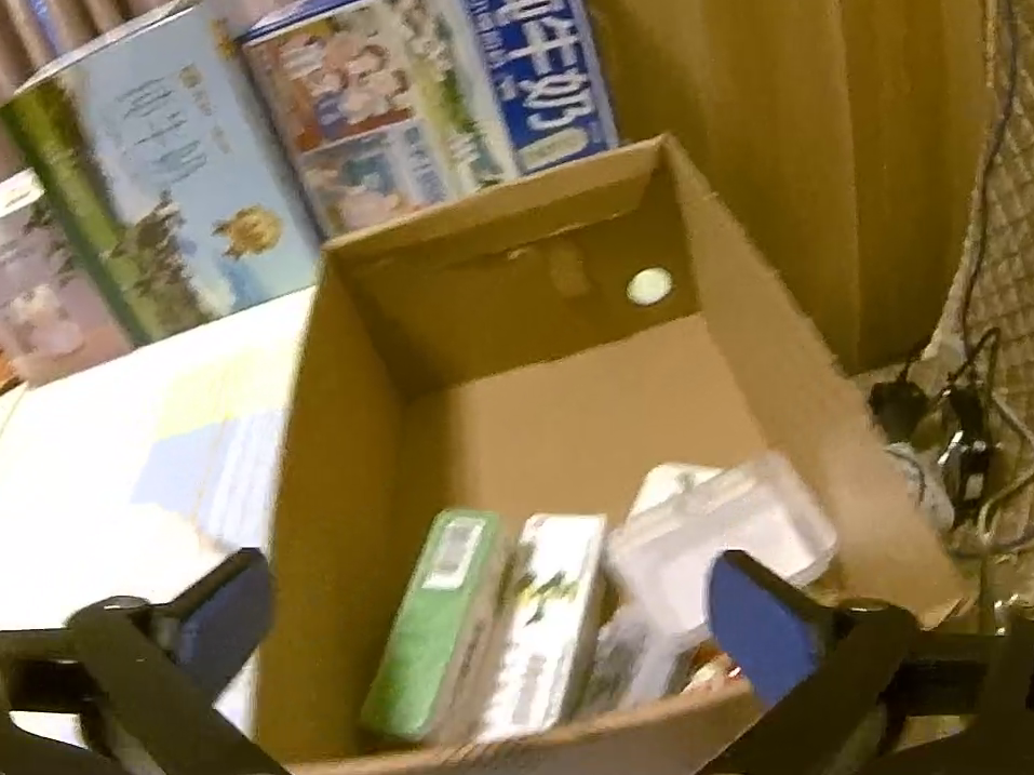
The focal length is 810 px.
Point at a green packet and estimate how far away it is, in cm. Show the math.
Location: (447, 612)
Edge pixels: (398, 613), (486, 639)
Size in pixels = sqrt((486 - 398)^2 + (639 - 613)^2) = 92 px
Physical size ≈ 3.9 cm
Depth = focal length * physical size / size in pixels = 810 * 3.9 / 92 = 34.3 cm
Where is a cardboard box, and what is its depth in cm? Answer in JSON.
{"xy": [483, 358], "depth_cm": 52.8}
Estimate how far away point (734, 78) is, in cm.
76.0
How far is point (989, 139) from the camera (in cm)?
70.8
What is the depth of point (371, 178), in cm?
69.5
